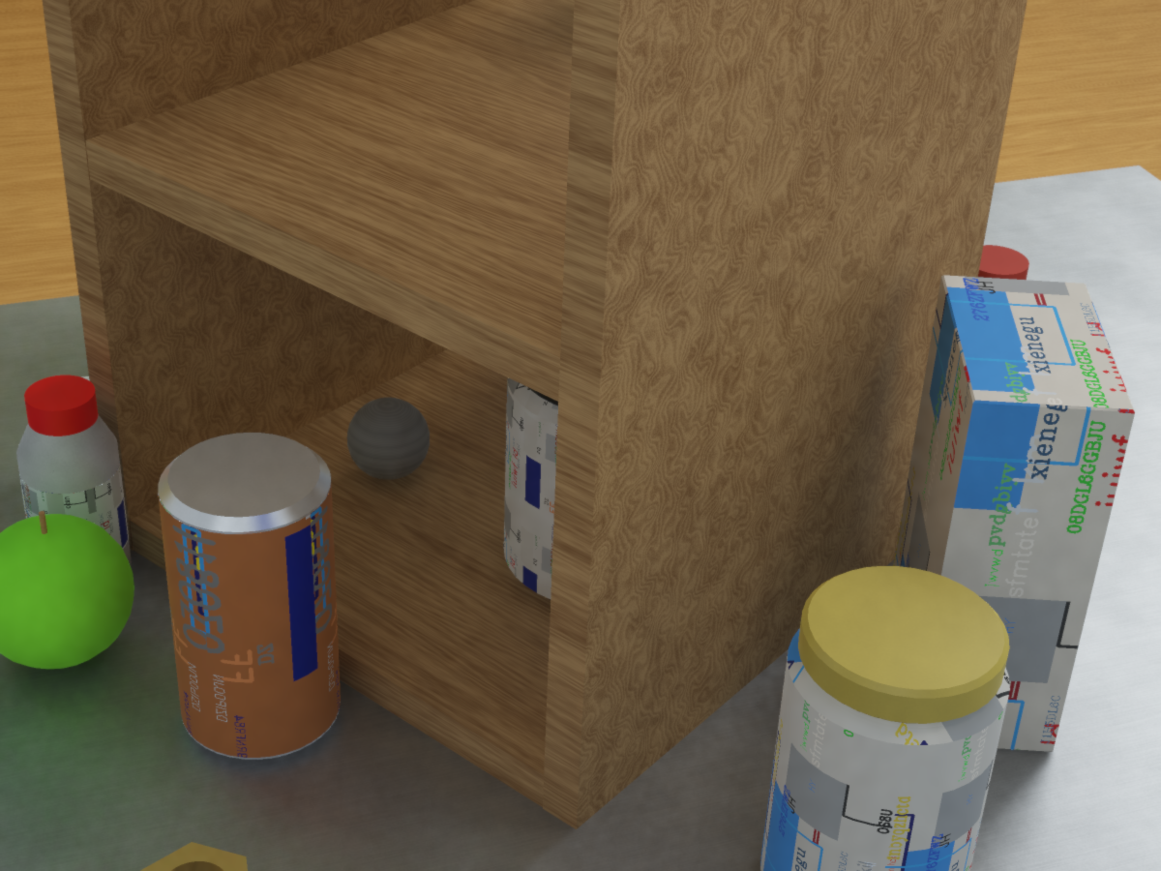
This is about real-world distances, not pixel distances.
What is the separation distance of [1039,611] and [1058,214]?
21.36 inches

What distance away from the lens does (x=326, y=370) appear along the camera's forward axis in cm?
92.4

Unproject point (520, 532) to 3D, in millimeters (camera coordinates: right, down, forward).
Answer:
(-27, 43, 804)

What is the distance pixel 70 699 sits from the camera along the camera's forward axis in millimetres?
775

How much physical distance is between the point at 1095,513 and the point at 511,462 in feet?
0.807

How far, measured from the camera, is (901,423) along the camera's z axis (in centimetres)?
82.5

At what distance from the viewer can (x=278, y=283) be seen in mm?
872

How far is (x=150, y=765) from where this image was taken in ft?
2.438

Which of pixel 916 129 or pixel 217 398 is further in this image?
pixel 217 398

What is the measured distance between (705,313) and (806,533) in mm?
173

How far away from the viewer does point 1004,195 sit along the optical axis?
1232mm

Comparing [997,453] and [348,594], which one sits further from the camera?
[348,594]

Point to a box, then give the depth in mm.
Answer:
[1018,473], 695 mm

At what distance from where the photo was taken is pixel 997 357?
70.7 centimetres

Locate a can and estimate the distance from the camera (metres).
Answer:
(252,593), 0.697 metres

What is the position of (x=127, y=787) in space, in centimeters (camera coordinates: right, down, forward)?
(-18.1, 14.1, 73.2)

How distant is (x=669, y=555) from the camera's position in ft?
2.286

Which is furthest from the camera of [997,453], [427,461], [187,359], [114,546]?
[427,461]
